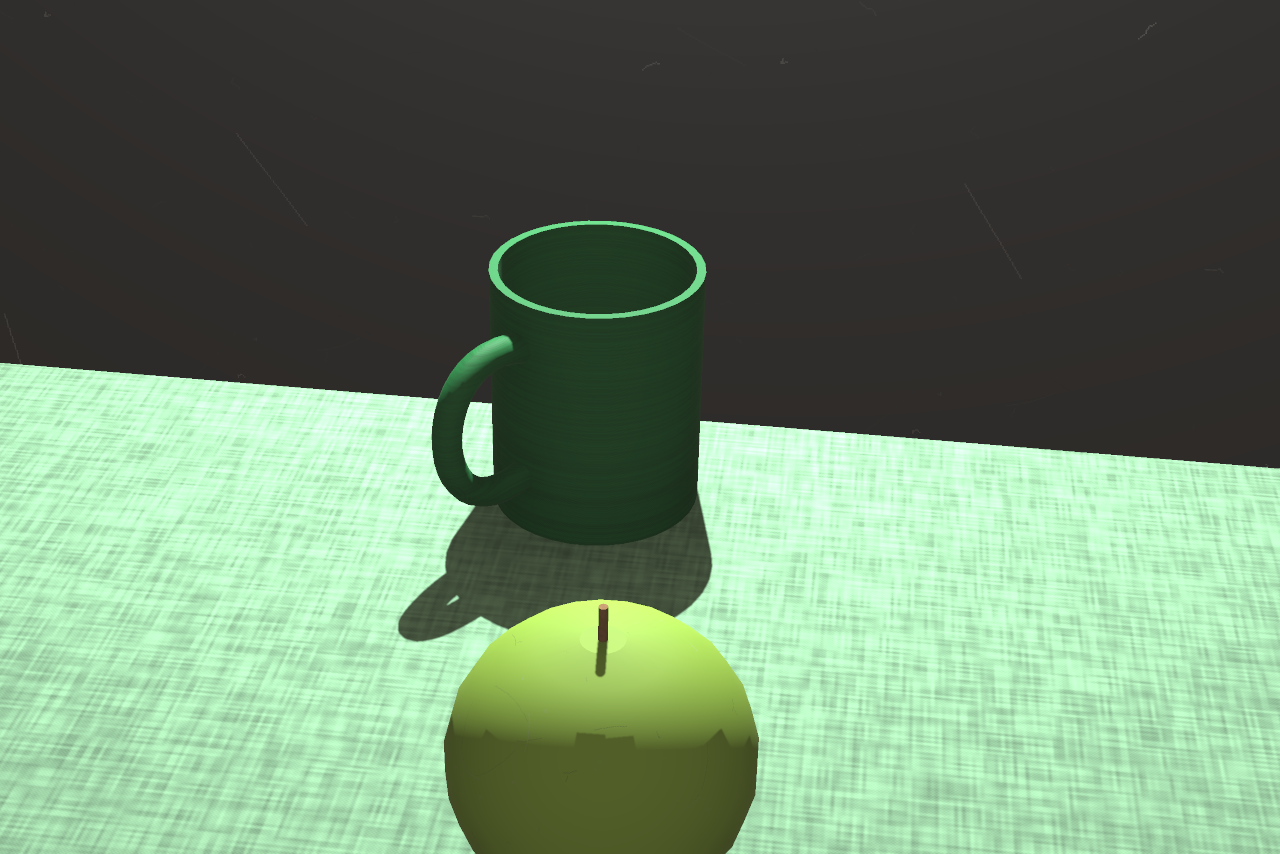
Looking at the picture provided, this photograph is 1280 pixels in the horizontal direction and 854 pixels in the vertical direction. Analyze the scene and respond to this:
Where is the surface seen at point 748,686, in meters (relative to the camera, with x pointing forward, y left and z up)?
(0.592, -0.033, -0.080)

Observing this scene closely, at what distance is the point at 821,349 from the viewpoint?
2.863 feet

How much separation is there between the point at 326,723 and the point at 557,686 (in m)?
0.124

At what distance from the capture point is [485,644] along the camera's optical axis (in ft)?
1.992

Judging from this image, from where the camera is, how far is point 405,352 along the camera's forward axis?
902 millimetres

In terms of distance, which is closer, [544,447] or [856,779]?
[856,779]

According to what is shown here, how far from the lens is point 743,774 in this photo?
1.600 feet

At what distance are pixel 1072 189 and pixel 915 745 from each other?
1.086 ft

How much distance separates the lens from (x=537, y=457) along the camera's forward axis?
2.109ft

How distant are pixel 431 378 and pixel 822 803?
410 mm

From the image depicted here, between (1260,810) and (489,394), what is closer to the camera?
(1260,810)

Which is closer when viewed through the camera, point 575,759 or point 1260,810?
point 575,759

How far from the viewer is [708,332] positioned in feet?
2.872

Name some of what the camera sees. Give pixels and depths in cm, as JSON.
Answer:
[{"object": "mug", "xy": [585, 384], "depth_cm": 62.2}]

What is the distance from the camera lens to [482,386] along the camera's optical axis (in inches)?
35.66

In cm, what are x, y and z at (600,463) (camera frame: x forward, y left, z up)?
(63.8, 1.3, -1.2)

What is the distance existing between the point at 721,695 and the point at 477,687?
0.203 ft

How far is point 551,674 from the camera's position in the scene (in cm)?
47.8
